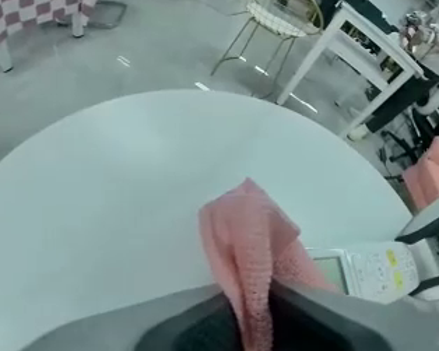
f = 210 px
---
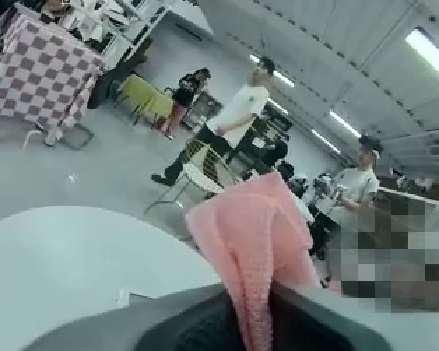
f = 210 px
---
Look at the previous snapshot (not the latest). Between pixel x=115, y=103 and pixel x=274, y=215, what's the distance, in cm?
15cm
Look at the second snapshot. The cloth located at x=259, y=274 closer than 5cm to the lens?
no
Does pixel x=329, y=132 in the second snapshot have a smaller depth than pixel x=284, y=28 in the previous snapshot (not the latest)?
no
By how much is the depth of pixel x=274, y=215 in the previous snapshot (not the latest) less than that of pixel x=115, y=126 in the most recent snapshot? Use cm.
256cm
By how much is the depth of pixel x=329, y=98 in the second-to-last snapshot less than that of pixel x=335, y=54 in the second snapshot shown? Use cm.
87cm
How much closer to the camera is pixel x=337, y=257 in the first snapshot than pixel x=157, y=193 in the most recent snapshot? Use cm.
187cm
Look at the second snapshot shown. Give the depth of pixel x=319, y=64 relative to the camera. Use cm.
311cm
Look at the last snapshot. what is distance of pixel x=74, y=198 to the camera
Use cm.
124cm
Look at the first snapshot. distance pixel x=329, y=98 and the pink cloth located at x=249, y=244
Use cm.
205cm
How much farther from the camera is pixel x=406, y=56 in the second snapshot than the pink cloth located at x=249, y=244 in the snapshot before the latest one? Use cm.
153cm
